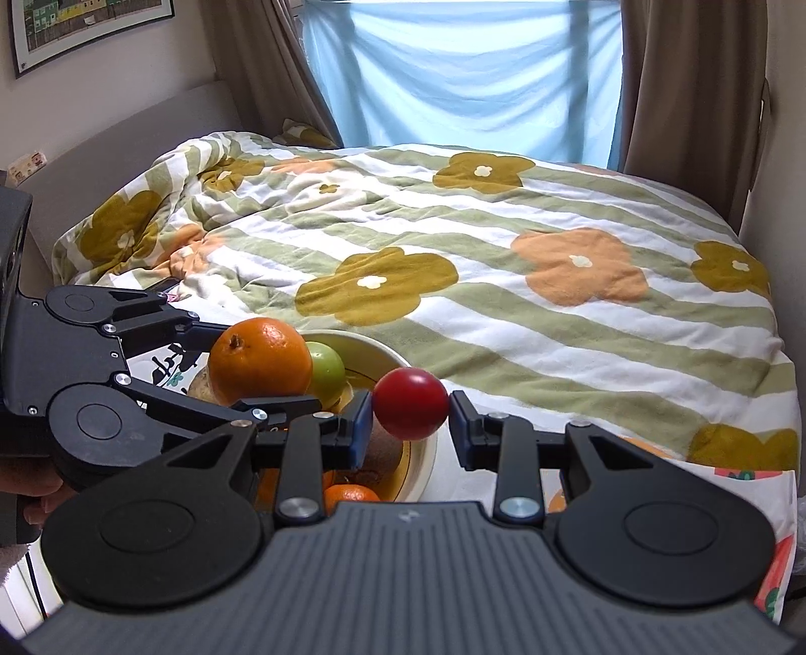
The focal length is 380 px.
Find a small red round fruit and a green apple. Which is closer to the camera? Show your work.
Small red round fruit: pixel (411, 403), depth ~ 14.3 cm
Green apple: pixel (328, 371), depth ~ 26.1 cm
Compare the depths: 14.3 < 26.1
Answer: small red round fruit
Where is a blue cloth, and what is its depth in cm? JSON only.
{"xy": [469, 71], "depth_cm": 121.2}
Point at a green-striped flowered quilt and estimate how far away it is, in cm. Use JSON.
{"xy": [504, 242], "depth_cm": 76.5}
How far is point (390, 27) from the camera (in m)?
1.19
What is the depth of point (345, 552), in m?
0.04
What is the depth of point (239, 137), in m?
1.34
